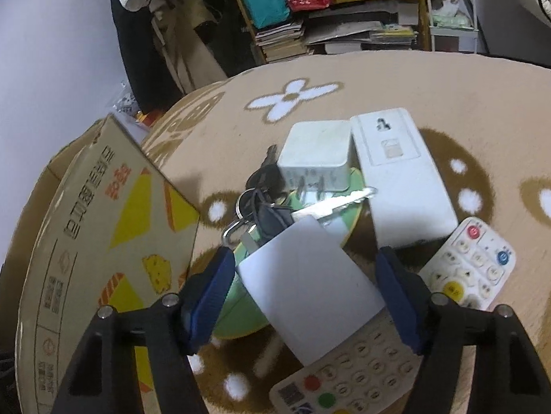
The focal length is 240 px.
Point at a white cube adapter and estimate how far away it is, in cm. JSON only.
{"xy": [315, 157], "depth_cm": 15.3}
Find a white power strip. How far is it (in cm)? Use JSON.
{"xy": [403, 181], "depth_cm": 14.0}
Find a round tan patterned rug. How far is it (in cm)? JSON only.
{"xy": [503, 145], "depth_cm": 14.7}
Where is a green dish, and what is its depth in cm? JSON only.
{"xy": [233, 317], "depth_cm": 12.6}
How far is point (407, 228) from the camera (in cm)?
12.4
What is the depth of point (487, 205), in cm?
12.5
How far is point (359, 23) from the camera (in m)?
0.78
